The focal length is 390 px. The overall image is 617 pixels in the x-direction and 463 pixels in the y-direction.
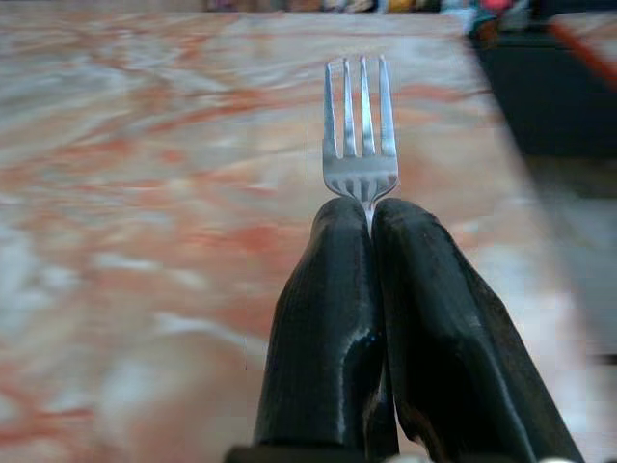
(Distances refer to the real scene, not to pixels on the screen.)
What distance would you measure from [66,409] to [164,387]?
39 mm

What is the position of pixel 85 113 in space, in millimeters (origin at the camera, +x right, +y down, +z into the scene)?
(-228, -120, 399)

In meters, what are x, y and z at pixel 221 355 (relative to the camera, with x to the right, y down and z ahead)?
(-0.039, 0.057, 0.178)

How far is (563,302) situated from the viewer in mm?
192

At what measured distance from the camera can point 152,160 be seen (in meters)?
0.32

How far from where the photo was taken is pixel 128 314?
0.649ft

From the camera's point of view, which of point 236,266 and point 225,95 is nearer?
point 236,266

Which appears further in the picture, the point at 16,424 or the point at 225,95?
the point at 225,95

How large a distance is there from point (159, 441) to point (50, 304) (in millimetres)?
105

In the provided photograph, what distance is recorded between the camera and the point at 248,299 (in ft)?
0.67

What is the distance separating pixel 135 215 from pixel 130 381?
0.412 ft

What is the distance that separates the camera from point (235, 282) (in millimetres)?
213

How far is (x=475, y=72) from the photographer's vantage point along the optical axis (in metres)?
0.45

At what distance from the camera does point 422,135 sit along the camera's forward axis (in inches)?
13.16

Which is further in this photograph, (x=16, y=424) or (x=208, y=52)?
(x=208, y=52)

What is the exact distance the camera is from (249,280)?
0.21m

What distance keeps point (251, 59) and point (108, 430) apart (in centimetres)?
47.0

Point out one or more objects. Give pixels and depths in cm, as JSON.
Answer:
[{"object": "silver fork", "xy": [360, 168], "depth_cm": 12.3}]
